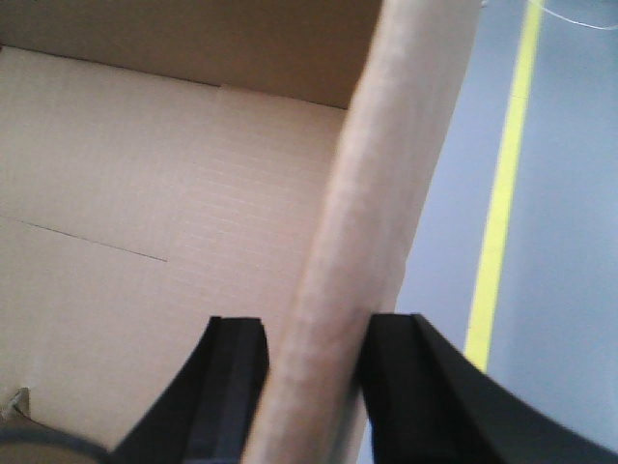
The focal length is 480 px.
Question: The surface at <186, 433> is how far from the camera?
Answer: 0.08 m

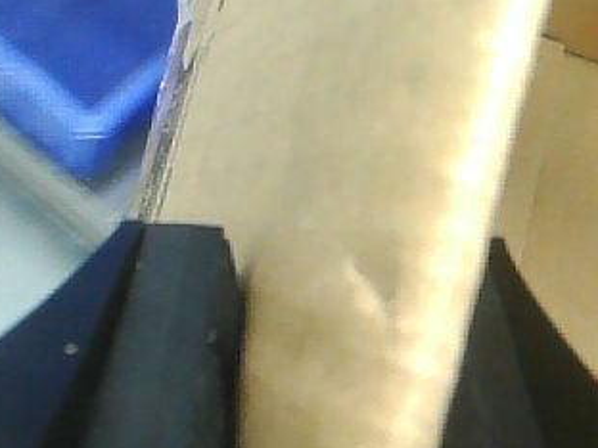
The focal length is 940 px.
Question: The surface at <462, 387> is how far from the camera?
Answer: 0.08 m

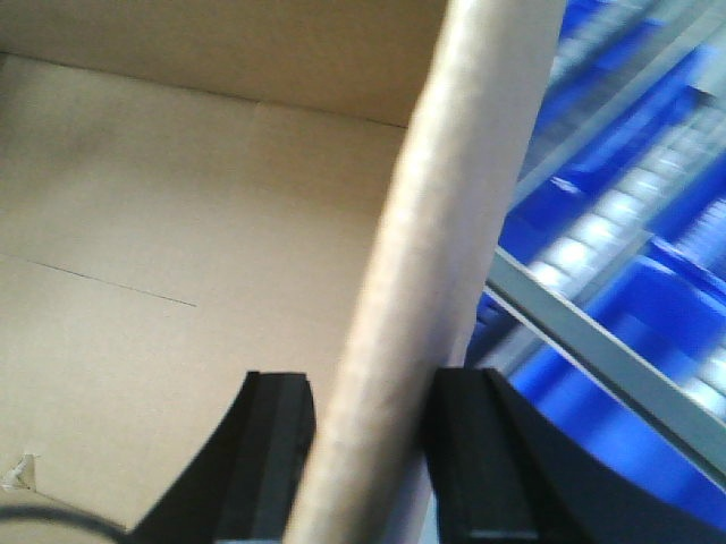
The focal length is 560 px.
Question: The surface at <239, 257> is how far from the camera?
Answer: 0.33 m

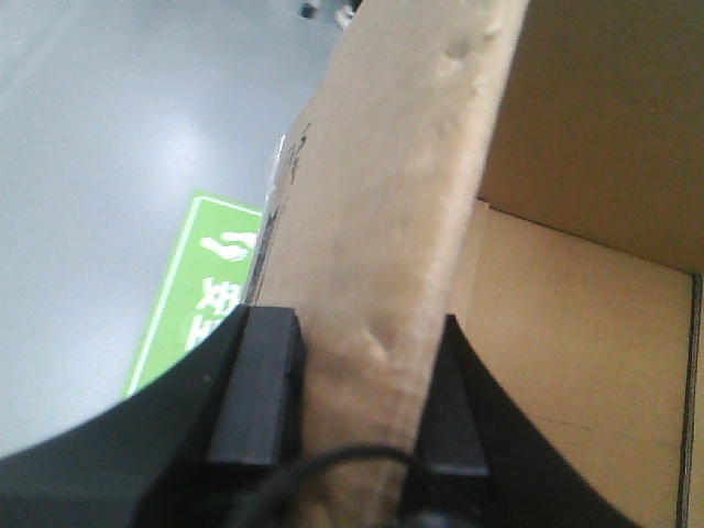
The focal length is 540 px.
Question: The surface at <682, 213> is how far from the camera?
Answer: 0.33 m

